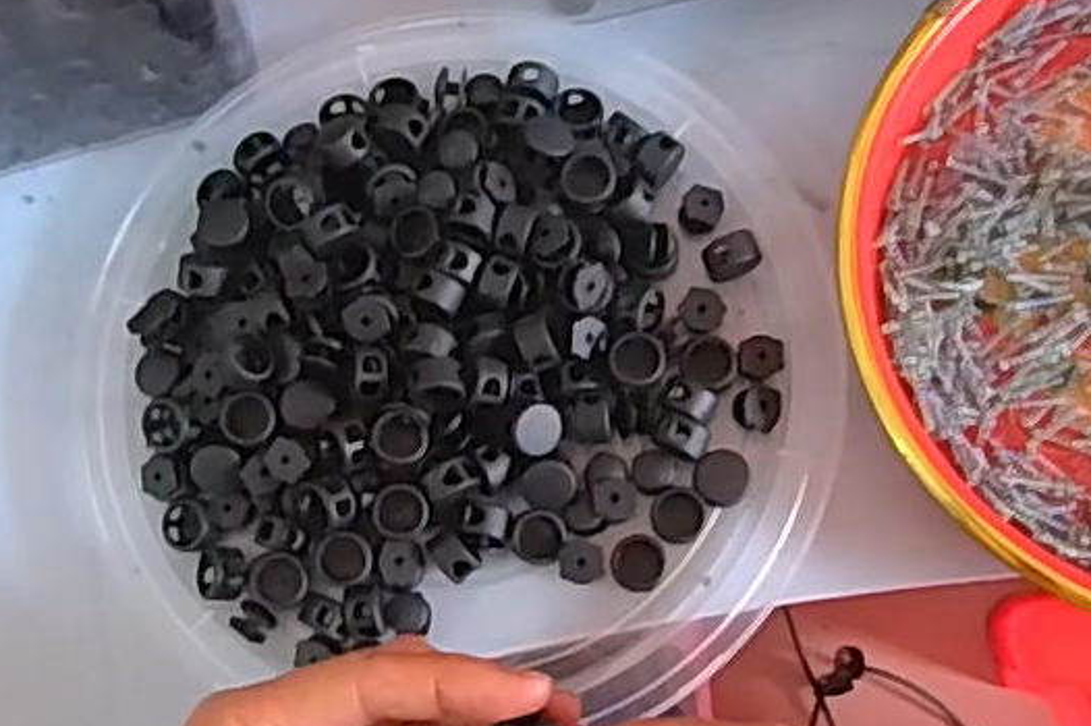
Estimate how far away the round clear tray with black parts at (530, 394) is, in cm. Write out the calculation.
Edge pixels: (89, 375), (845, 375)
Real size ≈ 23.3 cm
Size in pixels = 845 − 89 = 756 px
Focal length ≈ 1160 px
Depth = focal length × real size / size in pixels = 1160 × 23.3 / 756 = 35.8 cm
